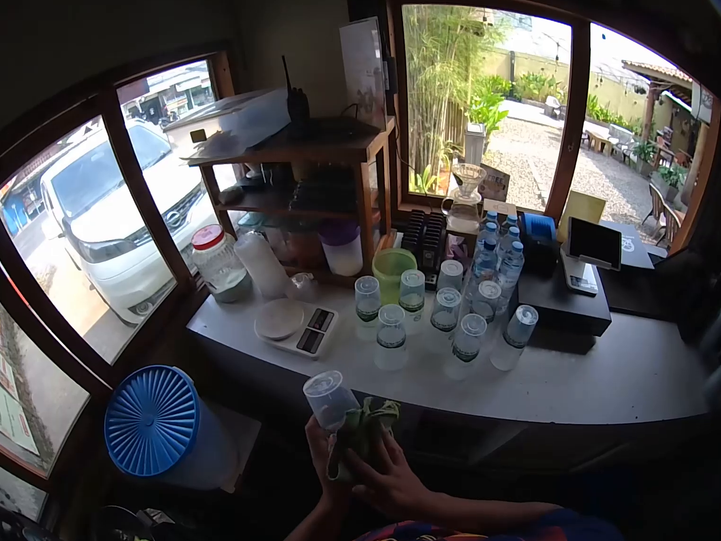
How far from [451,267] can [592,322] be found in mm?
485

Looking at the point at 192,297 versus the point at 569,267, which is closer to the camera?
the point at 569,267

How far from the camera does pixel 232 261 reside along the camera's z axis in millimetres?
888

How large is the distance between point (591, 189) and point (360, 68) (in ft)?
17.085

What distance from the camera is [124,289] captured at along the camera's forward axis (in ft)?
5.842

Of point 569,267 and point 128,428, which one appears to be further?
point 569,267

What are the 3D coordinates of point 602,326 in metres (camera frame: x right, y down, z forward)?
(0.732, 0.172, 0.638)

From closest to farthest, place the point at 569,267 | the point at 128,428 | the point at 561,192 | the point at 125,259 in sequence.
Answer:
1. the point at 128,428
2. the point at 569,267
3. the point at 561,192
4. the point at 125,259

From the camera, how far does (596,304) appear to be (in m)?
0.663

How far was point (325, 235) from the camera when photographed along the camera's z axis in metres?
0.819

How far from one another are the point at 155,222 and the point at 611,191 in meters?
6.183

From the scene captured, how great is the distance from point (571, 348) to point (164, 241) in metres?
1.297

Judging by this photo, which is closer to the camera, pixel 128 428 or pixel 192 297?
pixel 128 428

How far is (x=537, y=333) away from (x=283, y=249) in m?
0.859

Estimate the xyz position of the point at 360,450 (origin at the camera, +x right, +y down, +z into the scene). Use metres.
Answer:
(0.001, 0.250, 0.351)

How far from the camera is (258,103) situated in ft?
2.605

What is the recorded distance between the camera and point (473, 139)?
12.251 feet

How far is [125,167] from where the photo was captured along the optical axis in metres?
0.578

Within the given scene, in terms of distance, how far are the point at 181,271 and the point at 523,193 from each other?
4.189 meters

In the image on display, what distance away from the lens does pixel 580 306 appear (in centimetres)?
66.3

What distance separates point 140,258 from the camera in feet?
5.825

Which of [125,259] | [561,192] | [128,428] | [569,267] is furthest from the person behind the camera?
[125,259]

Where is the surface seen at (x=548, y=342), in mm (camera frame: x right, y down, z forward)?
(537, 206, 687)
